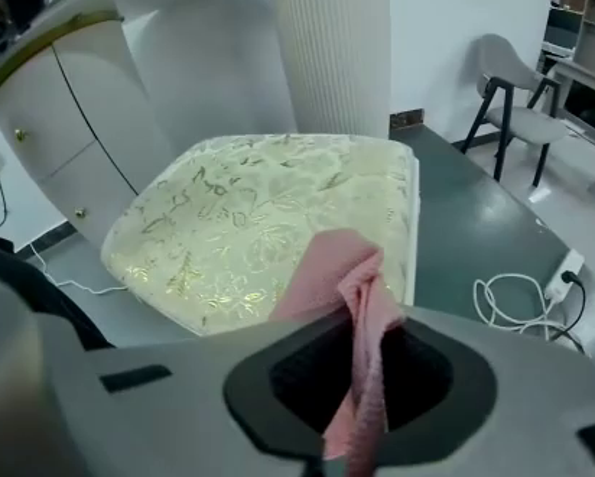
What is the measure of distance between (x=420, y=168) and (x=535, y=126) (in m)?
0.647

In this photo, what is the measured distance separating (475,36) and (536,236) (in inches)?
42.27

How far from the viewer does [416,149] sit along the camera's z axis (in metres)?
0.860

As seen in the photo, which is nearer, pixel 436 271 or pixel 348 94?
pixel 348 94

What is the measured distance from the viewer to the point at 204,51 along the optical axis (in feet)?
2.147

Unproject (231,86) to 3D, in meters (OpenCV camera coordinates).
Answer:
(-0.303, -0.597, 0.777)

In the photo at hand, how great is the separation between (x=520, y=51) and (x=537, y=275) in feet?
4.750

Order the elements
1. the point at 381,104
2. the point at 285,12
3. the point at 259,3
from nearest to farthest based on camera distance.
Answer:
the point at 285,12
the point at 381,104
the point at 259,3

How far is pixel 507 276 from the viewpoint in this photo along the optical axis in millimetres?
444

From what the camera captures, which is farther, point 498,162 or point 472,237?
point 498,162

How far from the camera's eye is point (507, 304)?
412mm

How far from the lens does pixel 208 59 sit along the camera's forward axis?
0.683m

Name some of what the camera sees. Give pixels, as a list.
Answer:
- grey chair [513, 120]
- cloth [335, 272]

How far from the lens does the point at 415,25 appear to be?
0.570m

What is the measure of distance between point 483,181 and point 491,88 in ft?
1.434

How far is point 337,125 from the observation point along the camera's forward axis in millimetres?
506

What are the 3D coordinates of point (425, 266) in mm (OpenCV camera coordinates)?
(362, 95, 563)

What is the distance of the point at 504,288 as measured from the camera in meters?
0.434
